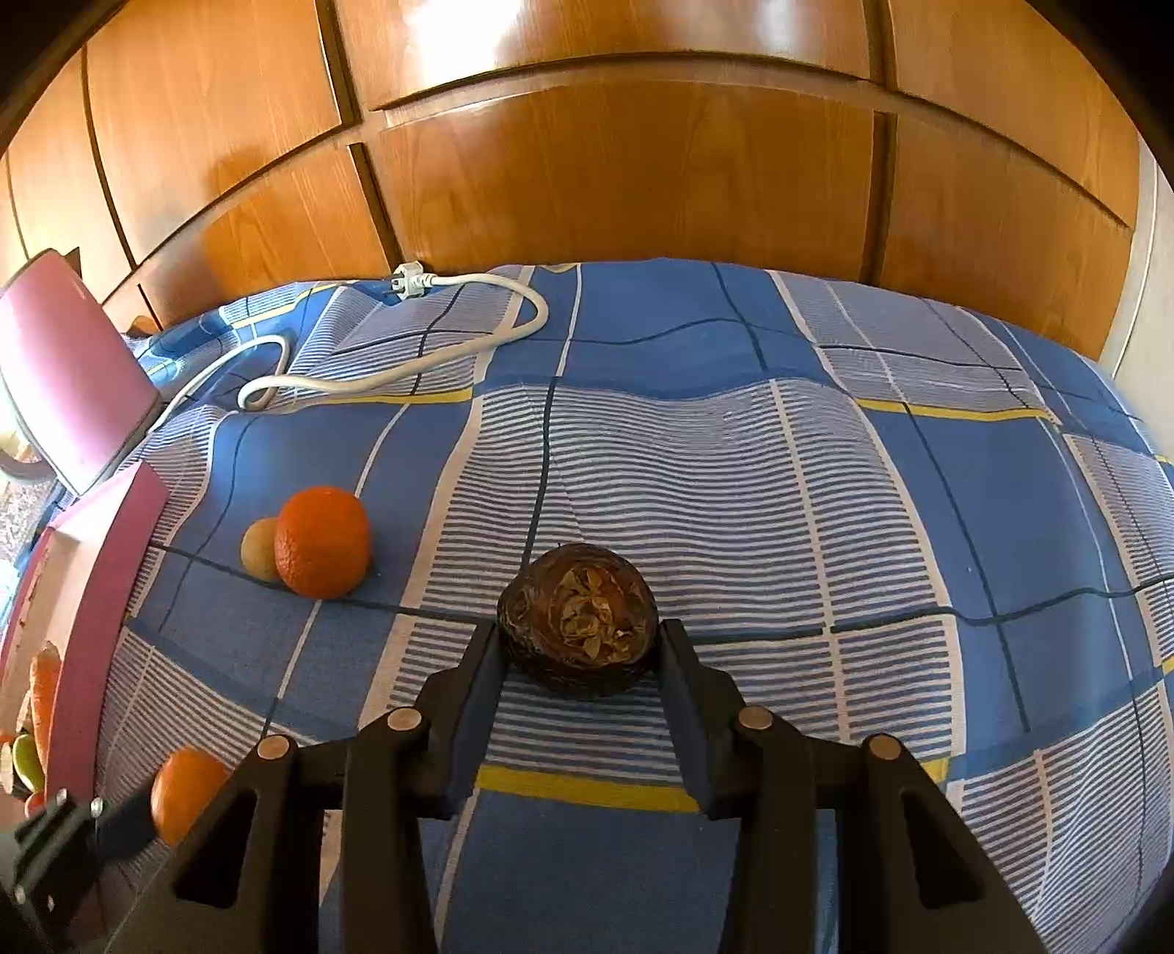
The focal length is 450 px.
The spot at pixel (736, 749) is 3 centimeters above the bed.
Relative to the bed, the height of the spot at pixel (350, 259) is 3 centimeters.
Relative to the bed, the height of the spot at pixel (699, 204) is 4 centimeters.
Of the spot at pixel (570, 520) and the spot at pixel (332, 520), the spot at pixel (332, 520) is higher.
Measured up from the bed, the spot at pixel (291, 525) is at 3 centimeters.
